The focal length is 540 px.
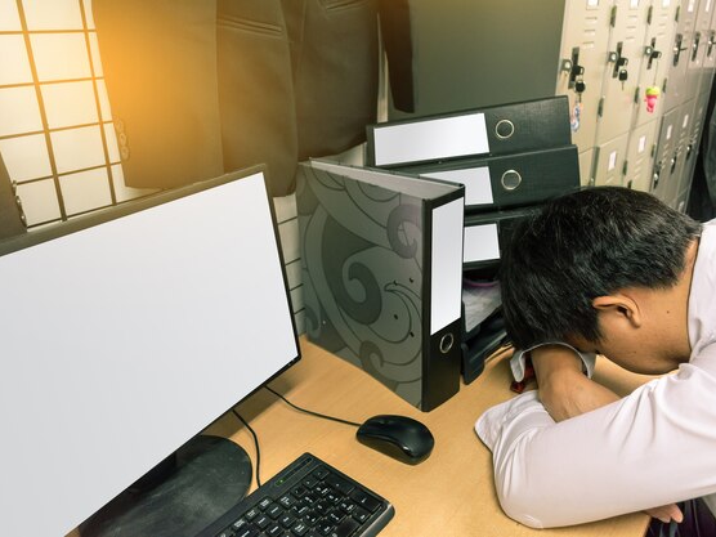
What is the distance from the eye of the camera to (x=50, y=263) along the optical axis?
53 centimetres

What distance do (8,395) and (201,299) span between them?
0.79 feet

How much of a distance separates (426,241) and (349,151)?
54 cm

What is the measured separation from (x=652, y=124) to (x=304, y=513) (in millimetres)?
2022

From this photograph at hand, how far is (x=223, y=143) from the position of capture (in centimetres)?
91

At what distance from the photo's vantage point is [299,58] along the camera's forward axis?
3.34 feet

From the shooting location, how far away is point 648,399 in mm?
652

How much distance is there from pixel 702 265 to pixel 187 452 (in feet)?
2.61

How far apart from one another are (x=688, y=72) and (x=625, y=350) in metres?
2.10

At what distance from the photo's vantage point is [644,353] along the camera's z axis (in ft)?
2.67

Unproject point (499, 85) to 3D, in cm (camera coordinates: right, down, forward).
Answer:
(33, -42, 126)

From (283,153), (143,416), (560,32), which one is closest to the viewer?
(143,416)

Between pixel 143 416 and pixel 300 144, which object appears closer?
pixel 143 416

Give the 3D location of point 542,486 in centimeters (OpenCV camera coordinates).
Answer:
(23, 27, 68)

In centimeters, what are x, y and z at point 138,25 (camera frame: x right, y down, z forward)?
(-31, -34, 77)

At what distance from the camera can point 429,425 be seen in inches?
35.3

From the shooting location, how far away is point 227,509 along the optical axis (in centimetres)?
73

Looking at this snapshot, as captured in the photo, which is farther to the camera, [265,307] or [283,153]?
[283,153]

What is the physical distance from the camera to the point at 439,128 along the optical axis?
1030 millimetres

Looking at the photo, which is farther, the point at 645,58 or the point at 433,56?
the point at 645,58

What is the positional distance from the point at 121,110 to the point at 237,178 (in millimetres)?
262

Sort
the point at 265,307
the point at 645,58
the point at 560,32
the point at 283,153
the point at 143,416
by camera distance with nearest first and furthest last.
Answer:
1. the point at 143,416
2. the point at 265,307
3. the point at 283,153
4. the point at 560,32
5. the point at 645,58

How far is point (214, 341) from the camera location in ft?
2.38
